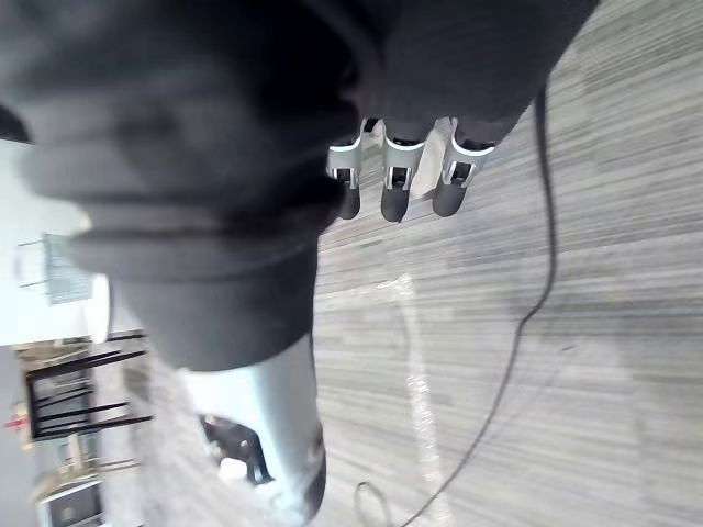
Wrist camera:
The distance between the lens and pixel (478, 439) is 27.7 inches.
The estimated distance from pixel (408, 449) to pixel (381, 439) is 3.4 inches.
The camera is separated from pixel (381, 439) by 35.5 inches.
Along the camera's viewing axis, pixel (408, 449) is 33.1 inches out.
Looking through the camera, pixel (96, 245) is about 2.5 inches away.
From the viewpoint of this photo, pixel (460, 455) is 29.0 inches away.
